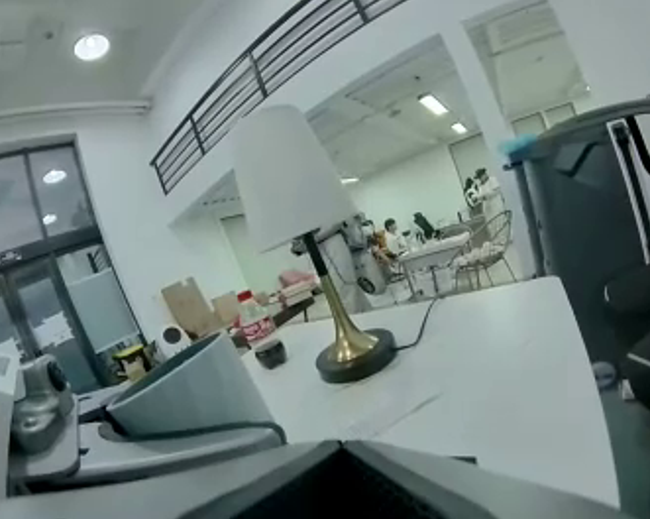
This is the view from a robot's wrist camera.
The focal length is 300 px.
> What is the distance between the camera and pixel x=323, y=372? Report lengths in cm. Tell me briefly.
The range from the camera to pixel x=323, y=372 is 40.8 centimetres.
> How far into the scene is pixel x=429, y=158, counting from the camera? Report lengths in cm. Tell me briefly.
Relative to the camera, pixel x=429, y=158 sits at a depth of 559.5 centimetres.
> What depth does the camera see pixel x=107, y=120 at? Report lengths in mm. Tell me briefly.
Pixel x=107, y=120 has a depth from the camera of 4614 millimetres.
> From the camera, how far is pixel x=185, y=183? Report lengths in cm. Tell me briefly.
Pixel x=185, y=183 is at a depth of 468.5 centimetres.
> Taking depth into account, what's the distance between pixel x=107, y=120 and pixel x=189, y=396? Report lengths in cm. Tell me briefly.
distance from pixel x=107, y=120 to pixel x=189, y=396 is roughly 648.7 centimetres
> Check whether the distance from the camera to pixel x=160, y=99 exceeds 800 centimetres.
No.
